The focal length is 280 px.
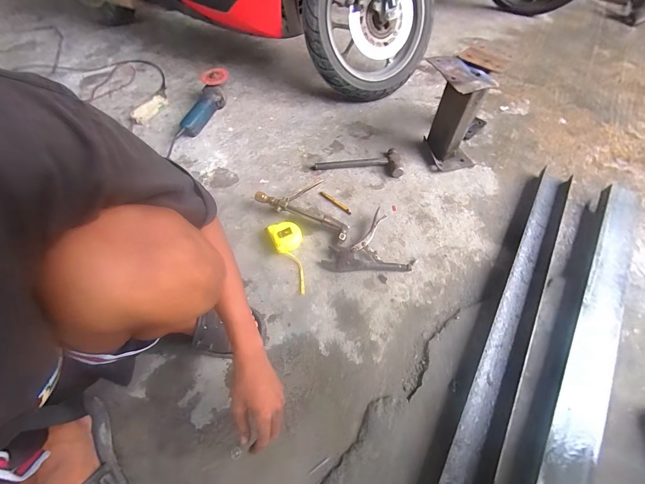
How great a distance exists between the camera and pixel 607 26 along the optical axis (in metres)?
1.33

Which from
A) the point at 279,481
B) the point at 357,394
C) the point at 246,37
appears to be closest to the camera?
the point at 279,481

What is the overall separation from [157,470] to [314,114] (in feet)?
3.37

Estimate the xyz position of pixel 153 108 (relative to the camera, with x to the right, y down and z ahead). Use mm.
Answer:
(-589, -465, 983)

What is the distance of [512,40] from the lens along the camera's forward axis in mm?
1302

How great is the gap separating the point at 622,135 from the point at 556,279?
0.68 meters

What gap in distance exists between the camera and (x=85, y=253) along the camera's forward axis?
0.17 m

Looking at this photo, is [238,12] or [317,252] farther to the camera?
[238,12]

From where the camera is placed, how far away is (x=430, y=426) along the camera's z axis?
505mm

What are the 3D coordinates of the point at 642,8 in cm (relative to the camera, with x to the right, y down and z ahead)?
(144.1, -105.0, 127.0)

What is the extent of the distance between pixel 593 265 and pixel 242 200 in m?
0.87

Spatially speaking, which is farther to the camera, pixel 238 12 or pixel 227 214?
pixel 238 12

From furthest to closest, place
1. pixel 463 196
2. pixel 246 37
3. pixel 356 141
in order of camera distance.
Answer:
pixel 246 37
pixel 356 141
pixel 463 196

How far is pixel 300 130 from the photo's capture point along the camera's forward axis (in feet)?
3.15

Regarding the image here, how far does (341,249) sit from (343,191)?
201mm

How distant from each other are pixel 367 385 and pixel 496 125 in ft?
3.13

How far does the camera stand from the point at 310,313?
63.6 cm

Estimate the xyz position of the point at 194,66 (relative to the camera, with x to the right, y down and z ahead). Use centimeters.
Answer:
(-51.7, -70.5, 113.4)

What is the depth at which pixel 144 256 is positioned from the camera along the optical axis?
0.19 metres

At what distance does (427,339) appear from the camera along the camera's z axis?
0.60 meters

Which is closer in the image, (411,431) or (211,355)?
(411,431)

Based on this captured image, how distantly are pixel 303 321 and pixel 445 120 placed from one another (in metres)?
0.67

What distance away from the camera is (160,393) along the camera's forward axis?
0.54 metres
